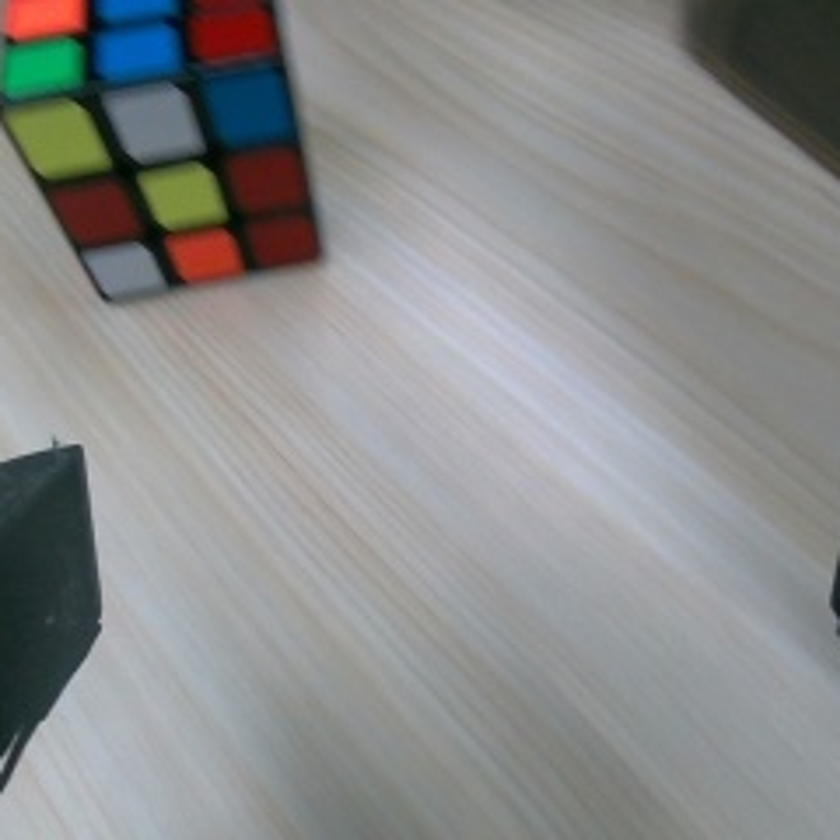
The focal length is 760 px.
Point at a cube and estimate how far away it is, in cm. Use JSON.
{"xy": [152, 145], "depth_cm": 15.3}
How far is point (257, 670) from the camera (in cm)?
13.9
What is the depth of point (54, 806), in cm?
12.9
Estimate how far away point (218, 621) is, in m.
0.144
